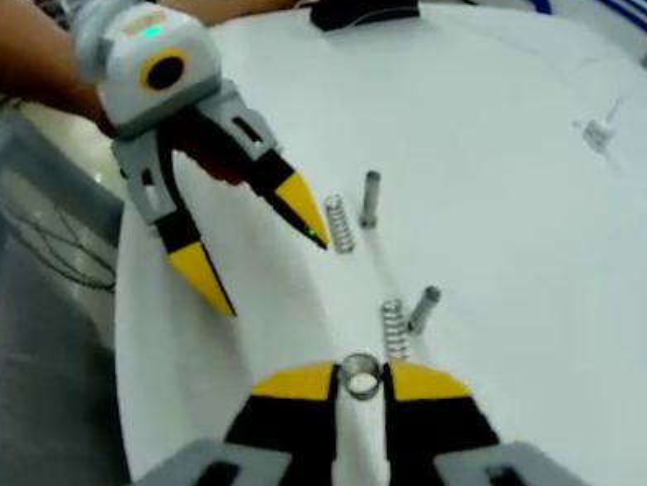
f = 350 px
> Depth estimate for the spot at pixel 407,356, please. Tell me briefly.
Around 9.2 inches.
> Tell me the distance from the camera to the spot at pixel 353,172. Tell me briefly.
13.3 inches from the camera.
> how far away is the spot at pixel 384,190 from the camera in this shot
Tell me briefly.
About 12.7 inches from the camera.
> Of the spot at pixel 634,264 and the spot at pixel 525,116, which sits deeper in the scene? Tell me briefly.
The spot at pixel 525,116 is further away.
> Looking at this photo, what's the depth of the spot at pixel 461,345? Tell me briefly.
The camera is 9.4 inches from the spot at pixel 461,345.
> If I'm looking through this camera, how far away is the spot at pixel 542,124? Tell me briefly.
Somewhere near 15.0 inches.
